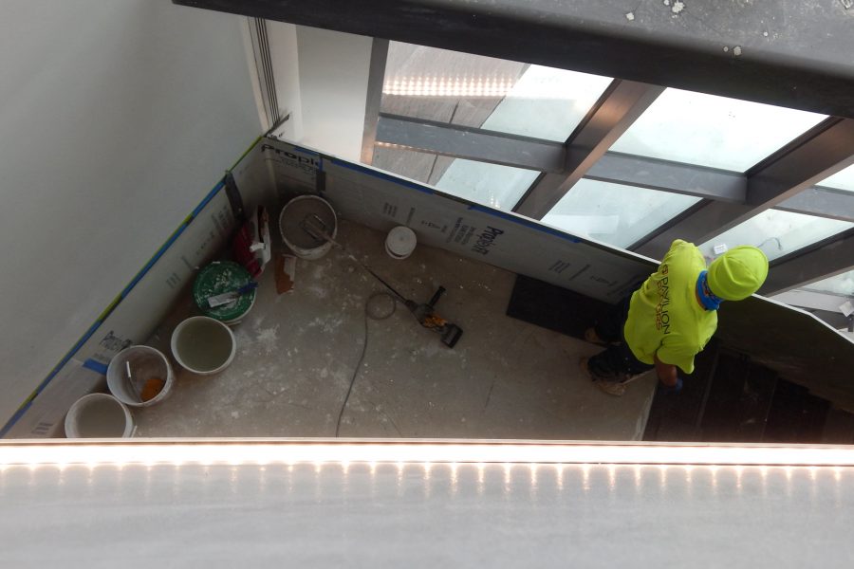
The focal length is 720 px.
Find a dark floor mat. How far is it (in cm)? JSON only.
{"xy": [552, 306], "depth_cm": 353.1}
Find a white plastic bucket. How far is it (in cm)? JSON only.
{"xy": [99, 418], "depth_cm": 304.6}
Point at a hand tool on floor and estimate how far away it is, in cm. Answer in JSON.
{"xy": [414, 306], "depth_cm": 337.0}
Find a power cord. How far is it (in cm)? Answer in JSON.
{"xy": [367, 315], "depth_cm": 339.8}
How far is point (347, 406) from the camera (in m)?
3.25
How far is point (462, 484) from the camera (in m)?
1.68
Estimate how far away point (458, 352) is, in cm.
340.4
